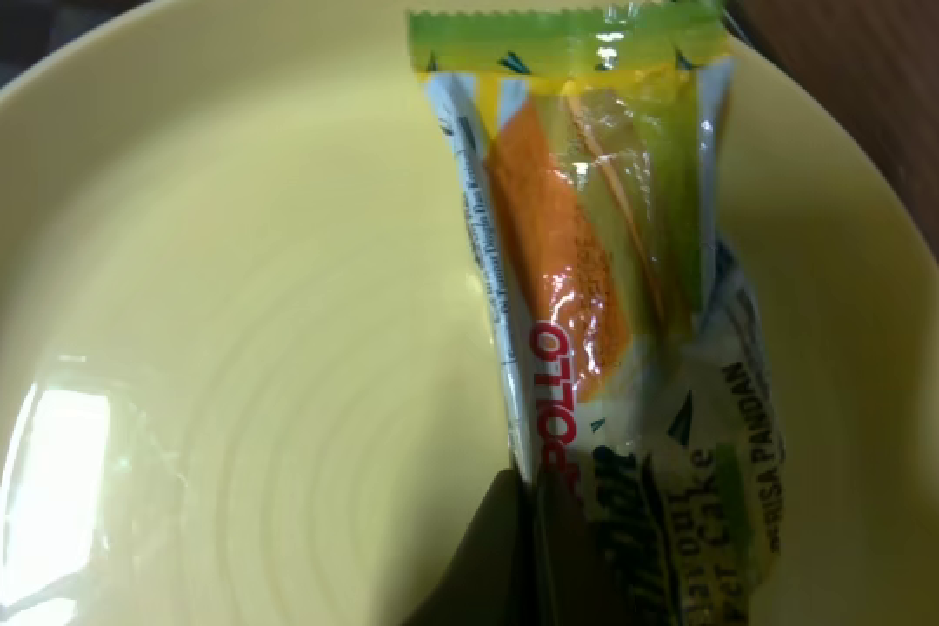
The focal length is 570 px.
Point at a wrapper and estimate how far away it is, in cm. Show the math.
Position in the image: (578, 94)
Edges: (494, 330), (751, 295)
Apparent span = sqrt((751 - 494)**2 + (330 - 295)**2) = 259 px
Real span ~ 4.9 cm
Depth = focal length * real span / apparent span = 570 * 4.9 / 259 = 10.8 cm
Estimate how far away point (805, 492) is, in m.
0.116
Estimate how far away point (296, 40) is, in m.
0.094
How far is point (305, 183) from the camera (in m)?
0.104
